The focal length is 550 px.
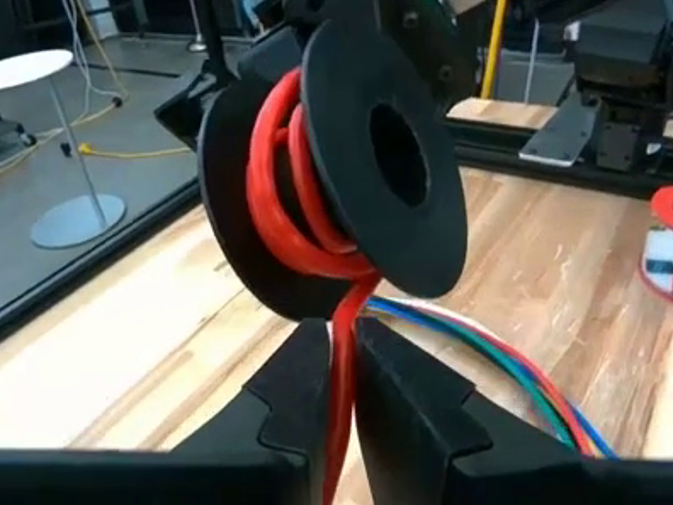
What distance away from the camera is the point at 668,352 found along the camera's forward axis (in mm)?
383

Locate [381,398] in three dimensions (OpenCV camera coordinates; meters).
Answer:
(0.006, 0.021, 0.081)

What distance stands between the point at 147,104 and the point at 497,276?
3414 mm

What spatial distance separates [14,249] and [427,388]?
248.5 centimetres

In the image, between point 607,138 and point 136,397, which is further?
point 607,138

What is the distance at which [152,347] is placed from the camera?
0.420 m

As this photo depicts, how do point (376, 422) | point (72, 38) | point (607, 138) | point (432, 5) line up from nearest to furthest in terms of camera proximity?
point (376, 422), point (432, 5), point (607, 138), point (72, 38)

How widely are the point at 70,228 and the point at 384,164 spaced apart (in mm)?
2387

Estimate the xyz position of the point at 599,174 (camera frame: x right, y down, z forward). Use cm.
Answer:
(24.2, -7.3, 54.2)

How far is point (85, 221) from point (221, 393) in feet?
7.021

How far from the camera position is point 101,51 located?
4.432 meters

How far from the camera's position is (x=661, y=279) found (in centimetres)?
42.2

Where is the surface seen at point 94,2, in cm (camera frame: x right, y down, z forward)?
(-209.2, -216.1, 451.1)

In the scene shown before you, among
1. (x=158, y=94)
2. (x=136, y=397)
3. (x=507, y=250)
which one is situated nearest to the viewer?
(x=136, y=397)

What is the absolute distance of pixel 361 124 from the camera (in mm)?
121

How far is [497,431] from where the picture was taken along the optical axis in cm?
6.5

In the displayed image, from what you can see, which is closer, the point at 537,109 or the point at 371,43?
the point at 371,43

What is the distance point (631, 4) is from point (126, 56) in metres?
4.684

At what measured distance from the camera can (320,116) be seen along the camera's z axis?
4.33 inches

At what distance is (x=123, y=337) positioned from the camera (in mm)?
434

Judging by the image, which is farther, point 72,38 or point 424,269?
point 72,38

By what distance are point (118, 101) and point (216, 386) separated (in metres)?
3.609

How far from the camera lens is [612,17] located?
0.456 meters
